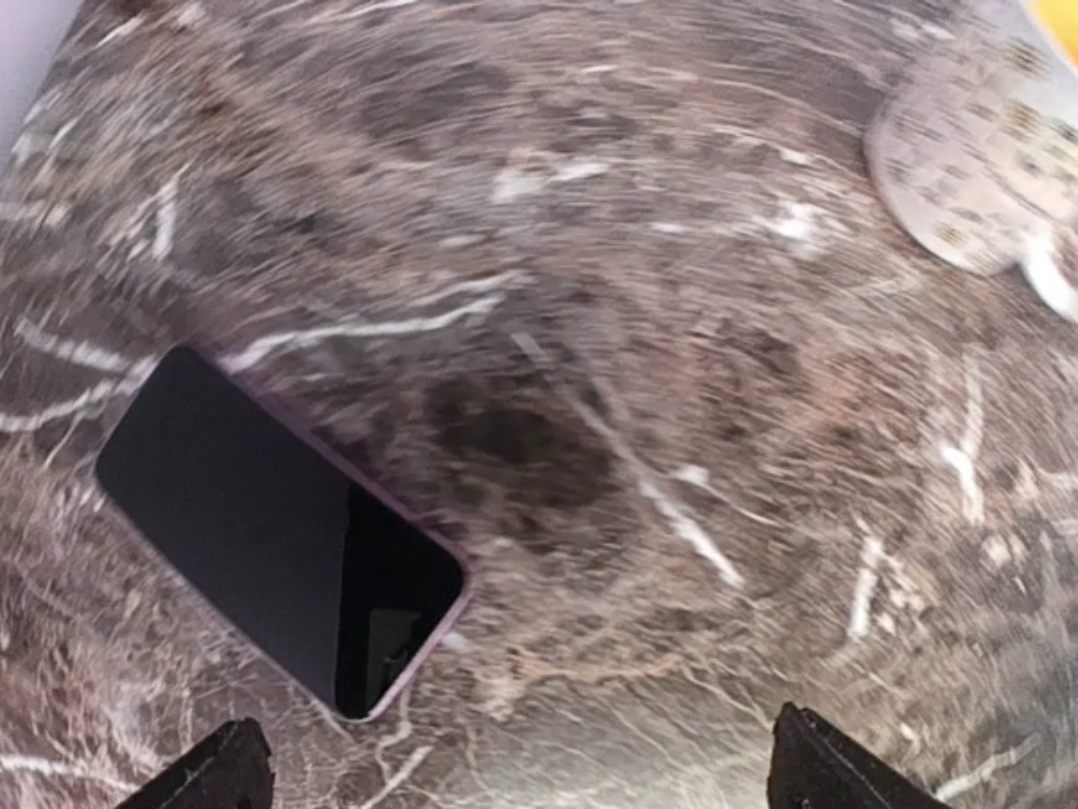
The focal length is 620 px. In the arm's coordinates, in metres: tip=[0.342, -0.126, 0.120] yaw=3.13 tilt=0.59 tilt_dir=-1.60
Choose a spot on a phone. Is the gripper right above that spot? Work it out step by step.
Phone: pixel (296, 548)
Spot straight below the gripper: (515, 650)
Error right in the image ≈ -0.073 m
Error up in the image ≈ 0.034 m
Image right, in the arm's axes = (cos(yaw), sin(yaw)) = (cos(3.13), sin(3.13)) = (-1.000, 0.012)
Image up, in the arm's axes = (-sin(yaw), cos(yaw)) = (-0.012, -1.000)
Move = error right × image right + error up × image up = -0.073 × (-1.000, 0.012) + 0.034 × (-0.012, -1.000) = (0.073, -0.035) m
New position = tip + move = (0.342, -0.126) + (0.073, -0.035) = (0.415, -0.161) m
Distance to move = √(0.073² + (-0.035)²) = 0.081 m
Lined up (within 0.02 m)? 0.081 ≥ 0.02, so no
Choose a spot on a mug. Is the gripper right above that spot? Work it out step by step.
Mug: pixel (982, 139)
Spot straight below the gripper: (515, 650)
Error right in the image ≈ 0.163 m
Error up in the image ≈ 0.159 m
Image right, in the arm's axes = (cos(yaw), sin(yaw)) = (cos(3.13), sin(3.13)) = (-1.000, 0.012)
Image up, in the arm's axes = (-sin(yaw), cos(yaw)) = (-0.012, -1.000)
Move = error right × image right + error up × image up = 0.163 × (-1.000, 0.012) + 0.159 × (-0.012, -1.000) = (-0.165, -0.157) m
New position = tip + move = (0.342, -0.126) + (-0.165, -0.157) = (0.177, -0.283) m
Distance to move = √((-0.165)² + (-0.157)²) = 0.228 m
Lined up (within 0.02 m)? 0.228 ≥ 0.02, so no
